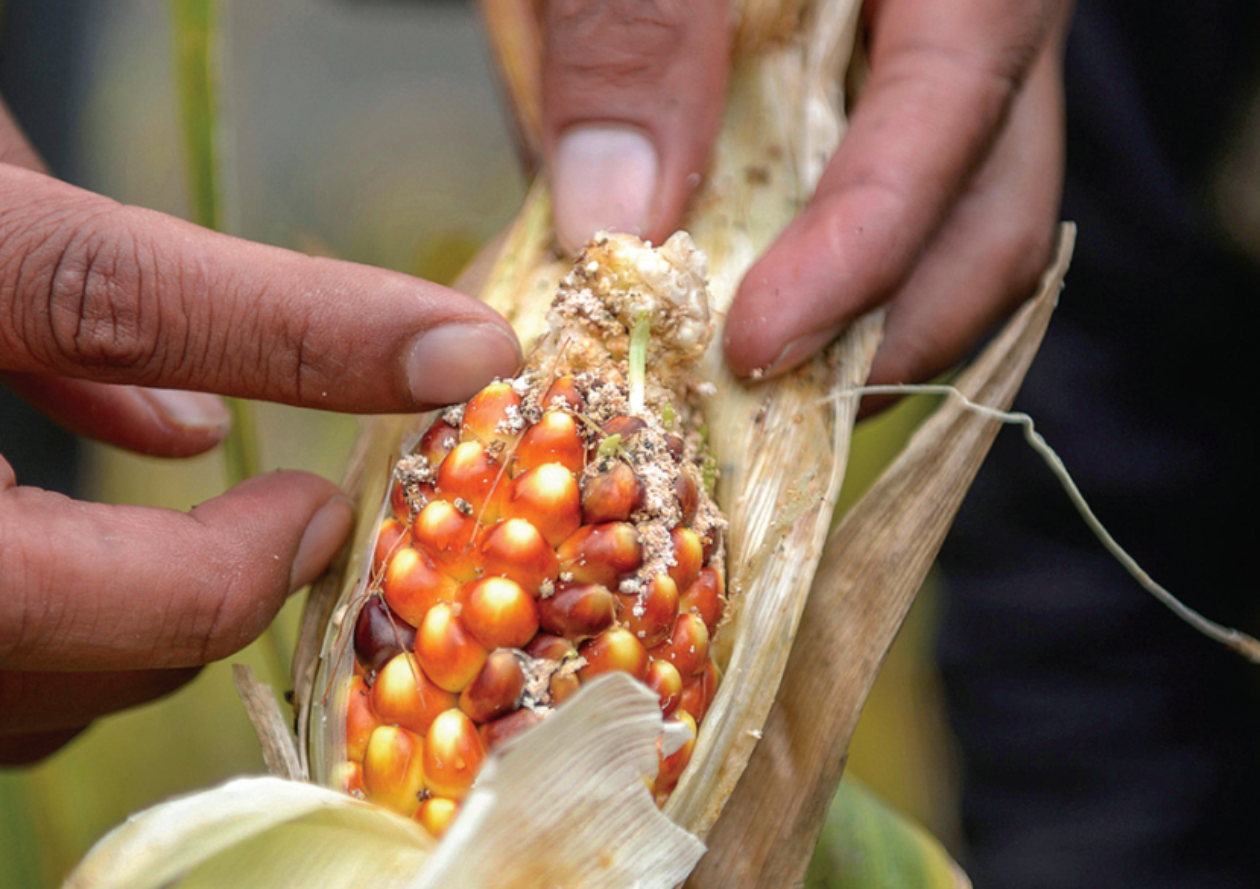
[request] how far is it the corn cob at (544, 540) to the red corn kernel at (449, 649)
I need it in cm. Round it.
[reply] 2 cm
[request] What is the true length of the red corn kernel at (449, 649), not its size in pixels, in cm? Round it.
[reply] 1 cm
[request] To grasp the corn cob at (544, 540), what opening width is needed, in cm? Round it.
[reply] 5 cm
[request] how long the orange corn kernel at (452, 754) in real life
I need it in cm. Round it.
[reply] 1 cm
